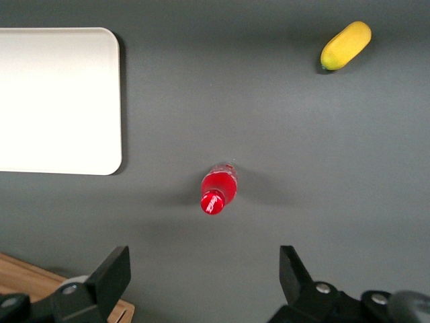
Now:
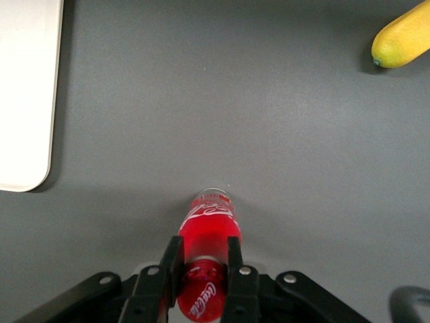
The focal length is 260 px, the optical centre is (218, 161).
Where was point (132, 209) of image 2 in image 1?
[173, 180]
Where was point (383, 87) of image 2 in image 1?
[334, 82]
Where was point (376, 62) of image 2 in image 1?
[323, 68]
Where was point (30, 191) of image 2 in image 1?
[112, 174]
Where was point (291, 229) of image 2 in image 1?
[279, 185]
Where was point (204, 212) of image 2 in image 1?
[214, 172]
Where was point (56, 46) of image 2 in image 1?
[117, 82]
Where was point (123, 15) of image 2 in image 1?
[155, 56]
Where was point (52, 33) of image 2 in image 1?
[114, 75]
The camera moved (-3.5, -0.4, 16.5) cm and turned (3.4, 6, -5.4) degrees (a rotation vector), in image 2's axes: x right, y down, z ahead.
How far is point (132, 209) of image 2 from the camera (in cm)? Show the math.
In image 1: (173, 180)
Lens distortion: small
With the camera's turn undone = (173, 180) rotated by (-3.4, -6, 5.4) degrees = (142, 190)
Shift in y = 190 - 209 = -19 px
Pixels from centre = 190 - 161 = 29 px
Depth = (focal length · move down - pixels from centre · move ahead) / shift = (260 · (-0.4) - 29 · 16.5) / (-19) = (-104 - 478.5) / (-19) = -582.5 / (-19) = 30.7 cm
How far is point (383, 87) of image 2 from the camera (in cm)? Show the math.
In image 1: (334, 82)
Lens distortion: small
With the camera's turn undone = (334, 82) rotated by (-3.4, -6, 5.4) degrees = (307, 111)
Shift in x = 307 - 383 = -76 px
Pixels from centre = 307 - 218 = 89 px
Depth = (focal length · move right - pixels from centre · move ahead) / shift = (260 · (-3.5) - 89 · 16.5) / (-76) = (-910 - 1468.5) / (-76) = -2378.5 / (-76) = 31.3 cm
